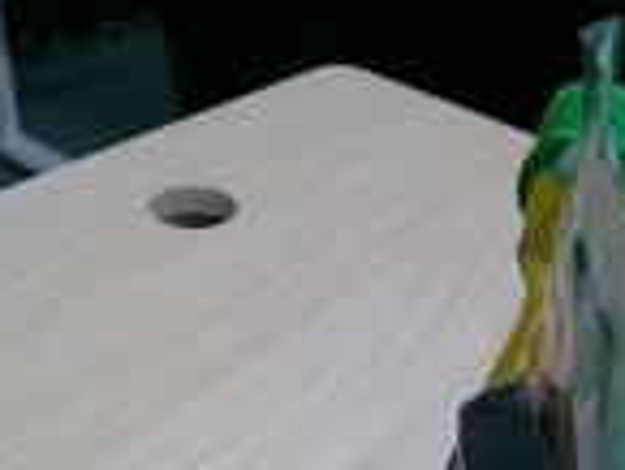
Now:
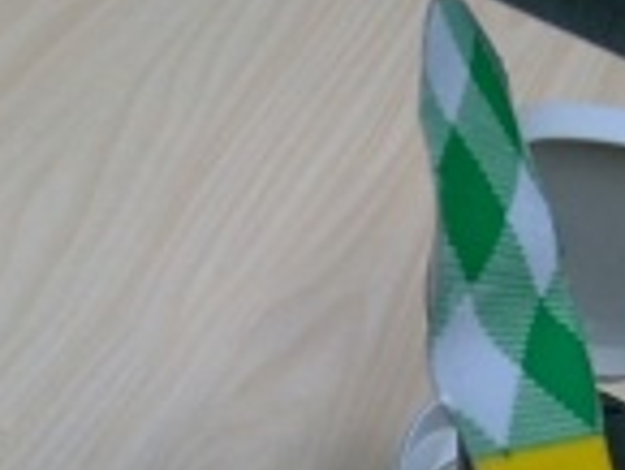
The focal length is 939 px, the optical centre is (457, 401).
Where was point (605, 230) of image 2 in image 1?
out of view
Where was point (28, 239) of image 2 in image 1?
[411, 322]
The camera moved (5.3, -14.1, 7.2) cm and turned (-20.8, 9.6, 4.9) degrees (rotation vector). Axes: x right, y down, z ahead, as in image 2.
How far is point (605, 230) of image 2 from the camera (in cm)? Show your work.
Match in image 1: out of view, so can't triangulate
Depth by eye ≈ 22.4 cm
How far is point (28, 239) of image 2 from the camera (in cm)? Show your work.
Match in image 1: (411, 322)
Lens distortion: small
Without the rotation = (411, 322) rotated by (20.8, -9.6, -4.9) degrees = (212, -44)
Disparity in y = -44 - 239 = -283 px
Pixels from centre = -44 - 401 = -445 px
Depth = (focal length · move down - pixels from centre · move ahead) / disparity = (939 · (-14.1) - (-445) · 7.2) / (-283) = (-13239.9 - (-3204)) / (-283) = -10035.9 / (-283) = 35.5 cm
